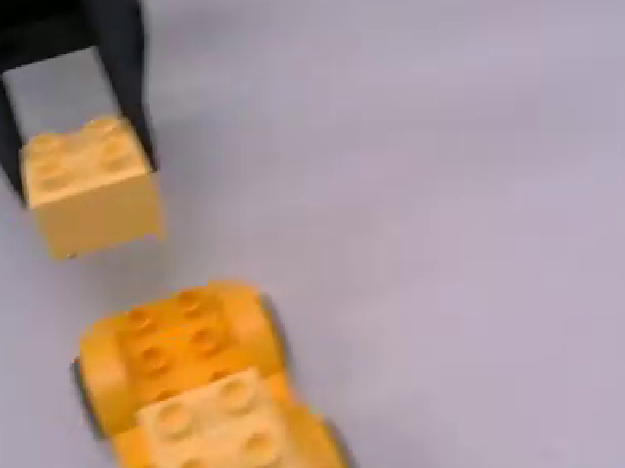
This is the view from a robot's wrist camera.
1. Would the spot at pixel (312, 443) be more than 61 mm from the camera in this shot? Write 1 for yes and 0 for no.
1
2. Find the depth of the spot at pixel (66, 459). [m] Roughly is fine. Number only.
0.18
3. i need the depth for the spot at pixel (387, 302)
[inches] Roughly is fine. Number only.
9
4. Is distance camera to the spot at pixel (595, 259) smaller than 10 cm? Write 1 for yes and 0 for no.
0
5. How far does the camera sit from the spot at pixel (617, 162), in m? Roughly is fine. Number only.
0.28
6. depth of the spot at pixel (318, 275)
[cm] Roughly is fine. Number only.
23
